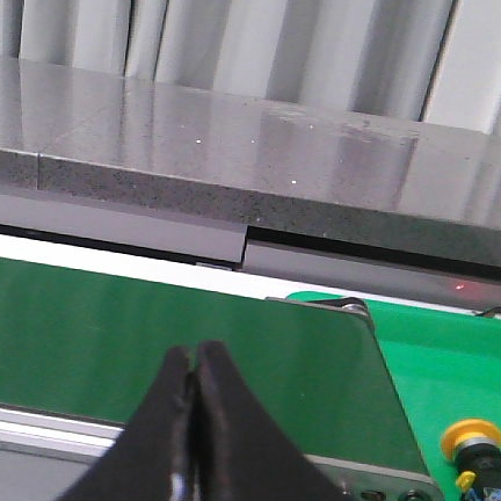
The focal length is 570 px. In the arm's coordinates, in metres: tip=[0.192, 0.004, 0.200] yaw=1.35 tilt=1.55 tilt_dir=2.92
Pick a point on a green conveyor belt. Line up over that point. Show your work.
Green conveyor belt: pixel (56, 328)
Spot straight below the gripper: below the picture
Offset right in the picture ≈ -0.075 m
Offset up in the picture ≈ 0.202 m
Picture right, in the arm's axes = (cos(yaw), sin(yaw)) = (cos(1.35), sin(1.35)) = (0.219, 0.976)
Picture up, in the arm's axes = (-sin(yaw), cos(yaw)) = (-0.976, 0.219)
Move = offset right × picture right + offset up × picture up = -0.075 × (0.219, 0.976) + 0.202 × (-0.976, 0.219) = (-0.214, -0.029) m
Target = tip + move = (0.192, 0.004) + (-0.214, -0.029) = (-0.022, -0.025) m
Distance to move = √((-0.214)² + (-0.029)²) = 0.216 m
Lined up to begin with (within 0.02 m)? 0.216 ≥ 0.02, so no
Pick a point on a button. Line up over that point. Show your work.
Button: pixel (483, 452)
Spot straight below the gripper: below the picture
Offset right in the picture ≈ 0.187 m
Offset up in the picture ≈ 0.179 m
Picture right, in the arm's axes = (cos(yaw), sin(yaw)) = (cos(1.35), sin(1.35)) = (0.219, 0.976)
Picture up, in the arm's axes = (-sin(yaw), cos(yaw)) = (-0.976, 0.219)
Move = offset right × picture right + offset up × picture up = 0.187 × (0.219, 0.976) + 0.179 × (-0.976, 0.219) = (-0.134, 0.222) m
Target = tip + move = (0.192, 0.004) + (-0.134, 0.222) = (0.058, 0.226) m
Distance to move = √((-0.134)² + 0.222²) = 0.259 m
Lined up to begin with (within 0.02 m)? 0.259 ≥ 0.02, so no
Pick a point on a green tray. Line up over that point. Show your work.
Green tray: pixel (427, 361)
Spot straight below the gripper: below the picture
Offset right in the picture ≈ 0.216 m
Offset up in the picture ≈ 0.322 m
Picture right, in the arm's axes = (cos(yaw), sin(yaw)) = (cos(1.35), sin(1.35)) = (0.219, 0.976)
Picture up, in the arm's axes = (-sin(yaw), cos(yaw)) = (-0.976, 0.219)
Move = offset right × picture right + offset up × picture up = 0.216 × (0.219, 0.976) + 0.322 × (-0.976, 0.219) = (-0.267, 0.281) m
Target = tip + move = (0.192, 0.004) + (-0.267, 0.281) = (-0.075, 0.285) m
Distance to move = √((-0.267)² + 0.281²) = 0.388 m
Lined up to begin with (within 0.02 m)? 0.388 ≥ 0.02, so no
